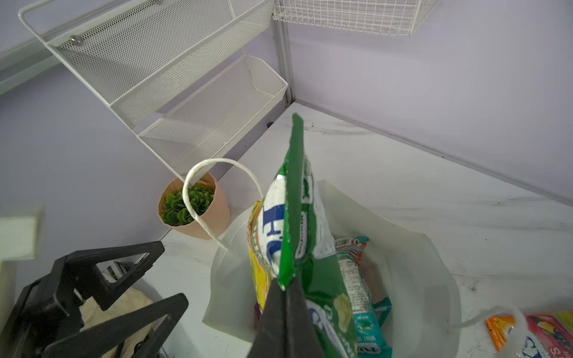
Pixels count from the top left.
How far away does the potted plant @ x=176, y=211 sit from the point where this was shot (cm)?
approx. 42.9 centimetres

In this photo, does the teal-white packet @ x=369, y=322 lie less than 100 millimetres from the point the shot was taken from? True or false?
false

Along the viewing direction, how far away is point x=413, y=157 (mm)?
approx. 539 millimetres

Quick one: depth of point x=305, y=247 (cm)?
approx. 8.6 centimetres

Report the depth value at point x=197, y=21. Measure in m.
approx. 0.403 metres

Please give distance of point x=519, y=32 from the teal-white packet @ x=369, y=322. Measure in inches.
approx. 19.0 inches

